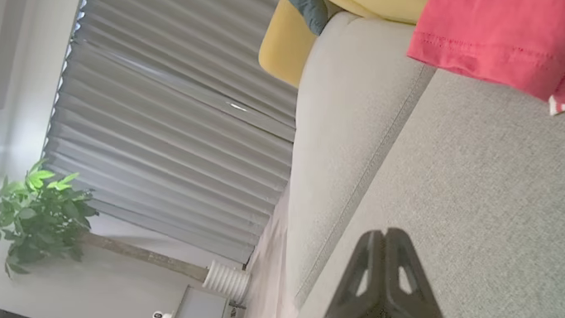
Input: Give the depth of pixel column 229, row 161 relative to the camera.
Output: 422.2 cm
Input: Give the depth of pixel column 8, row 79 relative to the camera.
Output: 401.4 cm
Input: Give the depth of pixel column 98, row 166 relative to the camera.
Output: 433.3 cm
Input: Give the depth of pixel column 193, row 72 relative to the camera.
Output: 396.4 cm
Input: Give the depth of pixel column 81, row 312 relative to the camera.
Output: 321.0 cm
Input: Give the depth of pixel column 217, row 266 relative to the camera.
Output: 380.0 cm
